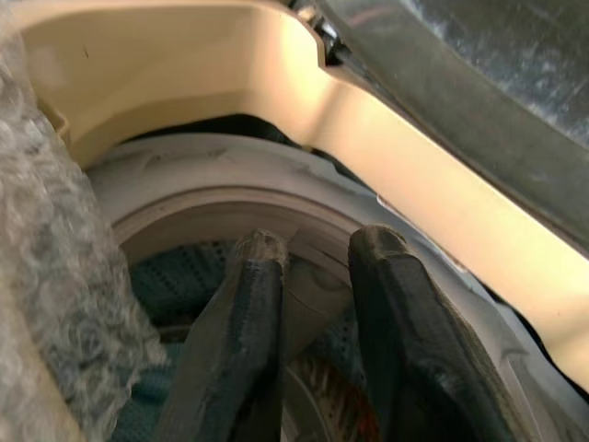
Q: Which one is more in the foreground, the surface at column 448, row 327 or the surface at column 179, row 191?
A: the surface at column 448, row 327
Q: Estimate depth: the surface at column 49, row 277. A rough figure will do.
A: about 4 inches
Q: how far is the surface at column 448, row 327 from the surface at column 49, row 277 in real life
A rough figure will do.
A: about 4 inches
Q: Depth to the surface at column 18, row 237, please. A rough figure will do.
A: about 4 inches
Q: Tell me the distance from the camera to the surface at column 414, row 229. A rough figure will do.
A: about 12 inches
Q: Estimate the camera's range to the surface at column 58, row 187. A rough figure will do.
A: about 5 inches
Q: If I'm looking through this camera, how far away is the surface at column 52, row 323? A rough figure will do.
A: about 4 inches
